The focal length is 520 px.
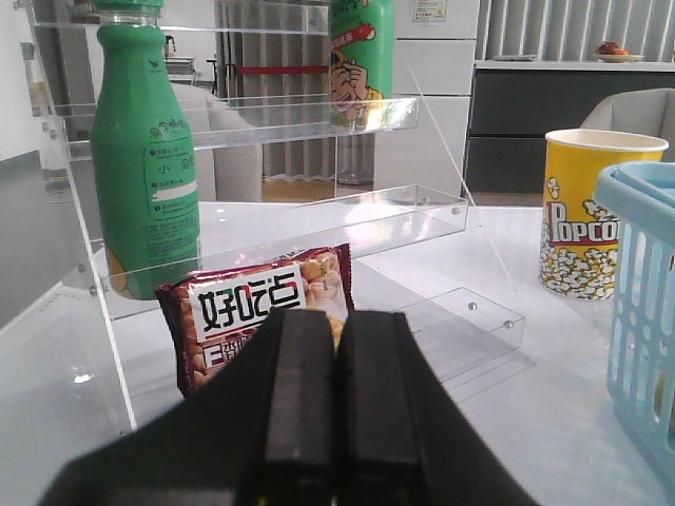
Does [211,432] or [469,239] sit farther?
[469,239]

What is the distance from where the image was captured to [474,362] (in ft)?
1.552

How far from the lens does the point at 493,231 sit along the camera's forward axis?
2.665 feet

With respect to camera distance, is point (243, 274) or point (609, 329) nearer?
point (243, 274)

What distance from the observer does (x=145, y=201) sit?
340mm

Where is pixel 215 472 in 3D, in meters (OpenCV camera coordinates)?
(-0.015, 0.029, 0.062)

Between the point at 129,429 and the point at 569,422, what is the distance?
0.316 metres

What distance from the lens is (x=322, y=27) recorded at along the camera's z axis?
0.549 meters

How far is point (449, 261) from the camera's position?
27.32 inches

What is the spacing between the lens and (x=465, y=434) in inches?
2.96

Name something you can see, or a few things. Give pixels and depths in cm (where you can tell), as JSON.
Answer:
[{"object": "popcorn cup", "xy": [591, 211]}, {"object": "basket", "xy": [643, 315], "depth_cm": 35.0}, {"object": "brown-and-white snack bag", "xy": [257, 312]}, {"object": "green bottle", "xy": [143, 159], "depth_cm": 33.2}]

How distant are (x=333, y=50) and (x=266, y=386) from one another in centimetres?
47.0

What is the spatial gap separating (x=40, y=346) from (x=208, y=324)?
0.262 meters

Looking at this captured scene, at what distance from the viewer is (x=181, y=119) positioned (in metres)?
0.348

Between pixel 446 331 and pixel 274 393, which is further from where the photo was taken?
pixel 446 331

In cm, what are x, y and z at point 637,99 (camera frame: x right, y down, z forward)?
(90.4, -39.3, 157.6)

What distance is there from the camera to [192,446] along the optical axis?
0.217 ft

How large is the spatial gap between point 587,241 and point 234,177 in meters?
1.306
